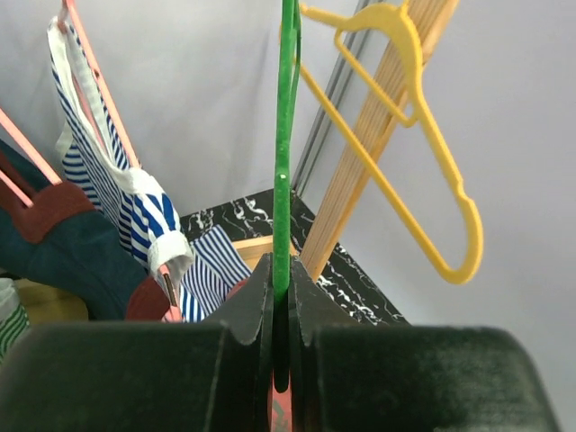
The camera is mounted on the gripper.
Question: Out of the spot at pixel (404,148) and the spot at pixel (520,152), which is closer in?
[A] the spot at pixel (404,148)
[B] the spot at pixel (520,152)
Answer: [B] the spot at pixel (520,152)

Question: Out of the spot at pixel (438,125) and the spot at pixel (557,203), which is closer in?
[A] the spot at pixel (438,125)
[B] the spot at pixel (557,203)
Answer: [B] the spot at pixel (557,203)

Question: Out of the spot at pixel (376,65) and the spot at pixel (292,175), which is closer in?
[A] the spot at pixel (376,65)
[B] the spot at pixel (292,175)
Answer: [A] the spot at pixel (376,65)

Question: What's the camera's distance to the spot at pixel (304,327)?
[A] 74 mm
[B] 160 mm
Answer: [A] 74 mm

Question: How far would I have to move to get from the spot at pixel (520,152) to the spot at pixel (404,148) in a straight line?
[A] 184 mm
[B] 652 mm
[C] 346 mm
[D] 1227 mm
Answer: [A] 184 mm

